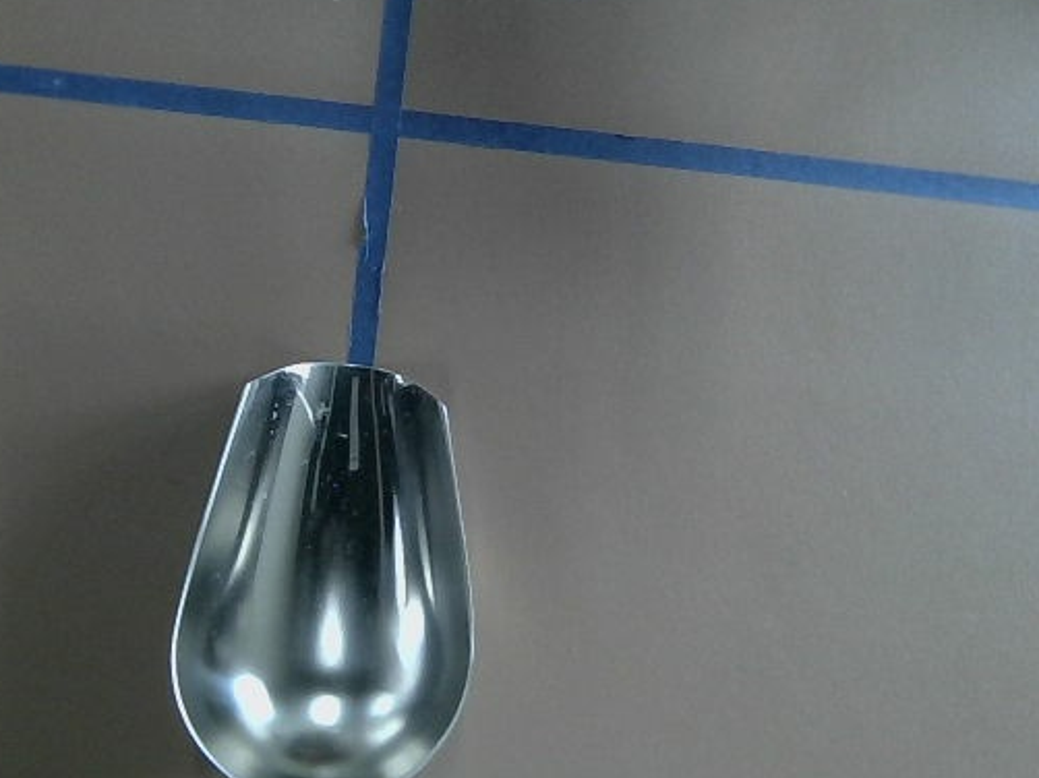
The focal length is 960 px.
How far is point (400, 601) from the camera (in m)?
0.322
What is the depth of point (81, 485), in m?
0.346
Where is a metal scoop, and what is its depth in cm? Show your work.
Position in the image: (323, 625)
Edge pixels: (176, 630), (462, 697)
Span in the image = sqrt((462 - 176)**2 + (697 - 630)**2) = 294 px
Real span ~ 9.7 cm
Depth = focal length * real span / span in the image = 960 * 9.7 / 294 = 31.7 cm
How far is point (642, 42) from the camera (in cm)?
35.1
